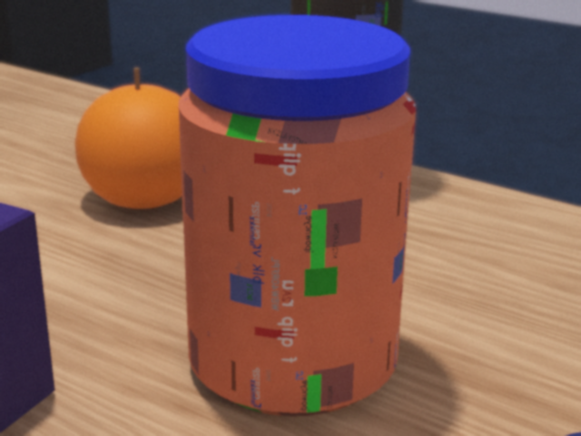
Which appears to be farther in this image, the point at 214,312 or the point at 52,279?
the point at 52,279

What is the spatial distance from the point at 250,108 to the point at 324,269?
0.177 feet

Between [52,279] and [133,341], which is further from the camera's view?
[52,279]

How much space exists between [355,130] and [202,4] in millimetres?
4911

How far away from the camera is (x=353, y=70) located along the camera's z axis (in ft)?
0.864

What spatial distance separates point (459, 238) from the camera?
1.422ft

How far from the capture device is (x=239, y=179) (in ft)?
0.897

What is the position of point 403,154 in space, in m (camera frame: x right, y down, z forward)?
(0.034, -0.019, 0.285)

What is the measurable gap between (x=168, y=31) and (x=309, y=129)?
14.276 ft

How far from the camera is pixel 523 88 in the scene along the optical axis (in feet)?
12.265

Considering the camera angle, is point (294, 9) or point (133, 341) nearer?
point (133, 341)

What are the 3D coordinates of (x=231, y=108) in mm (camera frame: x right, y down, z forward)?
(-17, -31, 269)

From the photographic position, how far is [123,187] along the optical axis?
43.1 centimetres

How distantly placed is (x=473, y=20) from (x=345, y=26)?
4.652 metres

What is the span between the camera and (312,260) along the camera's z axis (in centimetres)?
28.0

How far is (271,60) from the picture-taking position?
0.881 ft

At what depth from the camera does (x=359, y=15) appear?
0.421 m
